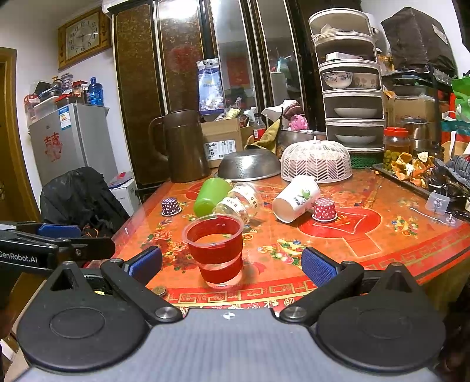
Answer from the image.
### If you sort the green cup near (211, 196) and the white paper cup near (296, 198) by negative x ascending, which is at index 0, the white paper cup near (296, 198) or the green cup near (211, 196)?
the white paper cup

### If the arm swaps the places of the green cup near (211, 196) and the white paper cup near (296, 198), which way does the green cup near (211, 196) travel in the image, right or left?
right

